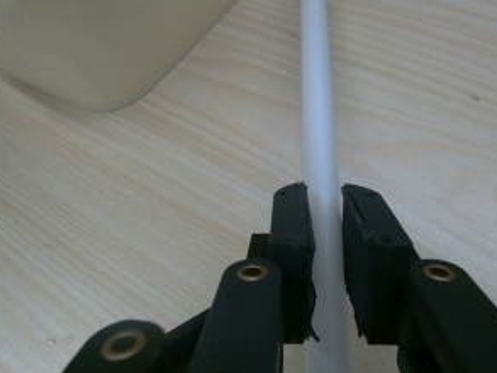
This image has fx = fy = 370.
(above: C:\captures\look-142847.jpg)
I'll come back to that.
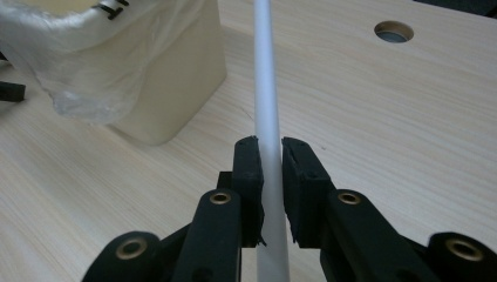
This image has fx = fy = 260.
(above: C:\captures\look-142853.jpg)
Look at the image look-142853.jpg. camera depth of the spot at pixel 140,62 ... 19.0 cm
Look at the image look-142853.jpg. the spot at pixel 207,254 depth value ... 5.2 cm
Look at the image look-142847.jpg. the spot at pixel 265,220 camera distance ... 14.7 cm
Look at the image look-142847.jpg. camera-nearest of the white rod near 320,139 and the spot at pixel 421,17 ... the white rod near 320,139
